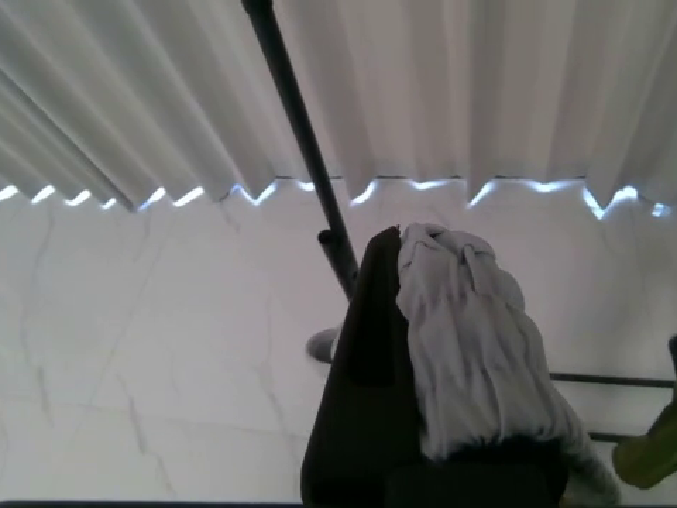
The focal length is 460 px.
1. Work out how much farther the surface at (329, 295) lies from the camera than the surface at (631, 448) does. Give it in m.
0.73 m
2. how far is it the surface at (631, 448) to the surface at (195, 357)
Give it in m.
1.17 m
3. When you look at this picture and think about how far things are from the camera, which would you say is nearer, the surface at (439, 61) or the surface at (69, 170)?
The surface at (439, 61)
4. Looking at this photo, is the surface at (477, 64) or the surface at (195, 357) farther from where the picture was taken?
The surface at (195, 357)
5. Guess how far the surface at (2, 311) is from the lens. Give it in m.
1.71 m
